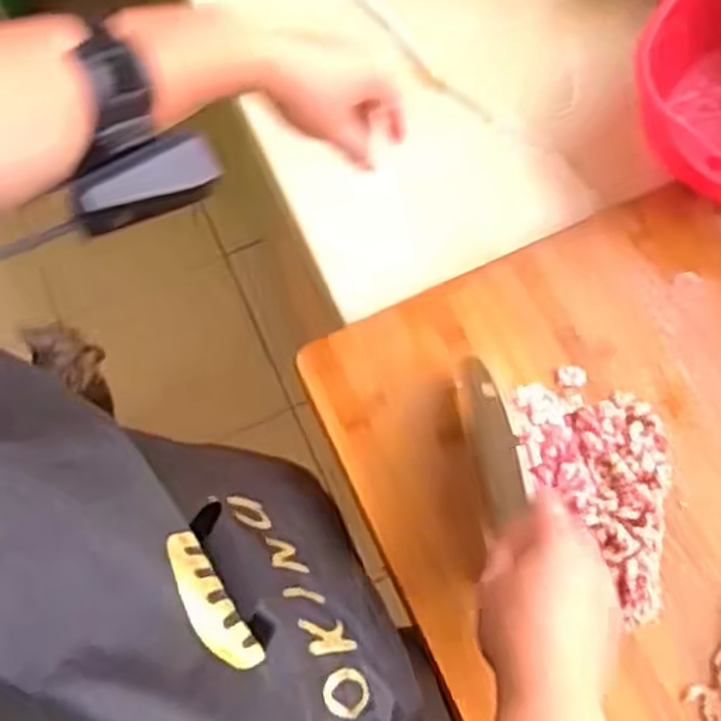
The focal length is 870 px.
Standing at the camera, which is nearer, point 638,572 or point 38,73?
point 38,73

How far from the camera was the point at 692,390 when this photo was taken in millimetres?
643

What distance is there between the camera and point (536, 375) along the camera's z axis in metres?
0.63

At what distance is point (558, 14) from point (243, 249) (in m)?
0.87

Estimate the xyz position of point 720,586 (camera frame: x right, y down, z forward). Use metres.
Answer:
(0.236, 0.145, 0.590)

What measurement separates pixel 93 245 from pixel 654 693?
1.07 meters

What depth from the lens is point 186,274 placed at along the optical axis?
150.0cm

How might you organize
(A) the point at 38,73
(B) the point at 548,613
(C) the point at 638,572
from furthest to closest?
(C) the point at 638,572 > (B) the point at 548,613 > (A) the point at 38,73

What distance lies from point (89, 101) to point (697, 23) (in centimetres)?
54.1

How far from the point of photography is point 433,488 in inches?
23.90

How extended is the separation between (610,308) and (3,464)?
49.5cm

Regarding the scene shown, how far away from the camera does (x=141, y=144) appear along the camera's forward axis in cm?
41.5

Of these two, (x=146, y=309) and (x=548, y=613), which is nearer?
(x=548, y=613)

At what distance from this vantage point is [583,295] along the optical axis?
653 millimetres

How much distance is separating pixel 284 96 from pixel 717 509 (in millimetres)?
403

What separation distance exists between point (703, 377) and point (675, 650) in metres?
0.19

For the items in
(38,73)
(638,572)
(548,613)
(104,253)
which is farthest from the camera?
(104,253)

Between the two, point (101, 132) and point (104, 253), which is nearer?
point (101, 132)

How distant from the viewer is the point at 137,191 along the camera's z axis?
16.13 inches

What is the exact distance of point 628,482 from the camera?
1.898ft

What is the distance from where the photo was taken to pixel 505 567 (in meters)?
0.49

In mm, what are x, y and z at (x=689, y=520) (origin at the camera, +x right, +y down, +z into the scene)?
(223, 105, 606)

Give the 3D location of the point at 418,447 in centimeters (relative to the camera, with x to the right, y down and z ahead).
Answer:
(4.0, 5.8, 61.6)
